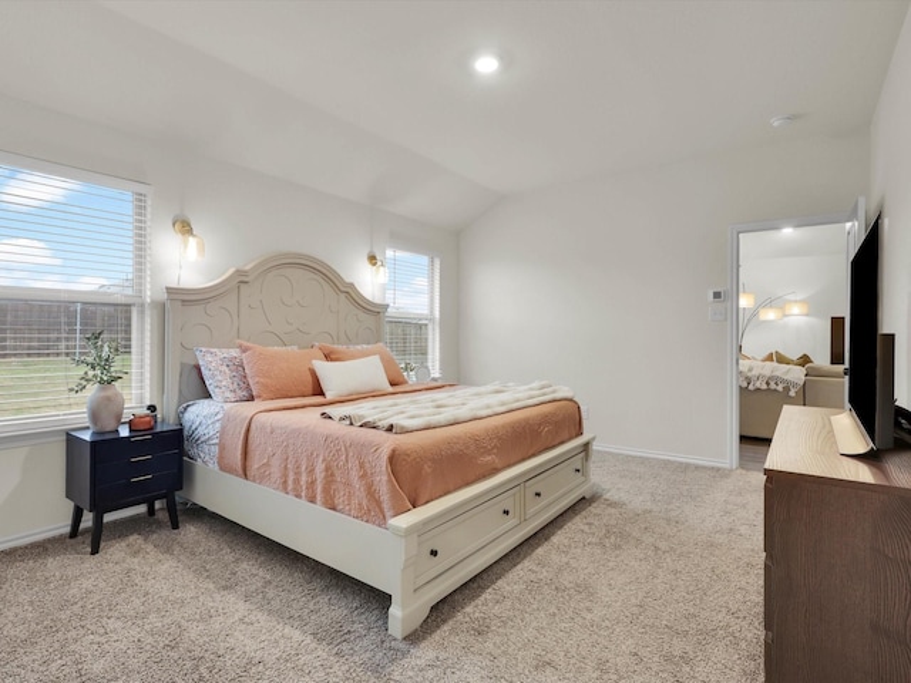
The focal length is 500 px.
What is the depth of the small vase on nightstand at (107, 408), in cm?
263.9
